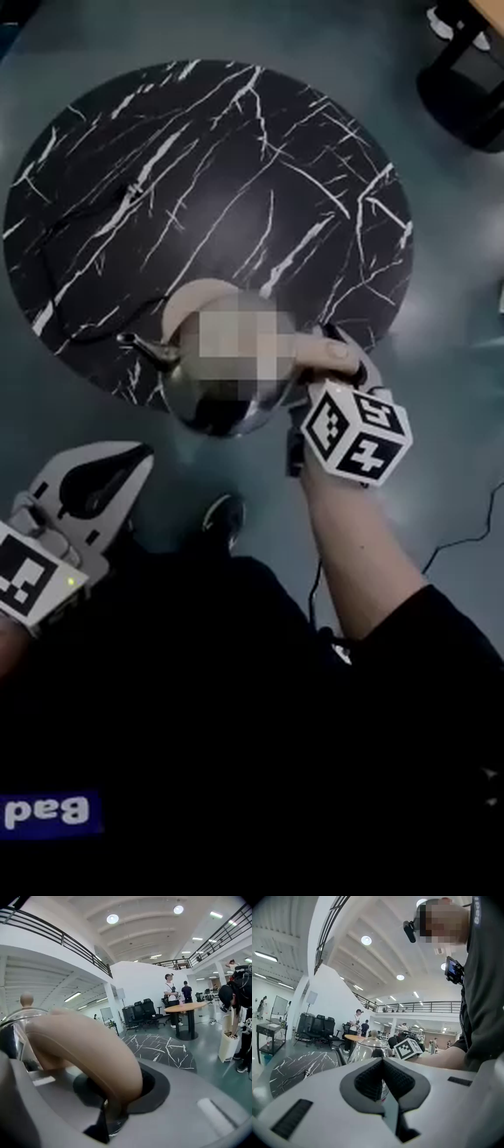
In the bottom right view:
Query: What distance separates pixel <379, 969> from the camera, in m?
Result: approximately 5.66 metres
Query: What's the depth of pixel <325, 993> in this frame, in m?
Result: approximately 3.16 metres
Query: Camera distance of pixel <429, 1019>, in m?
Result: approximately 3.79 metres
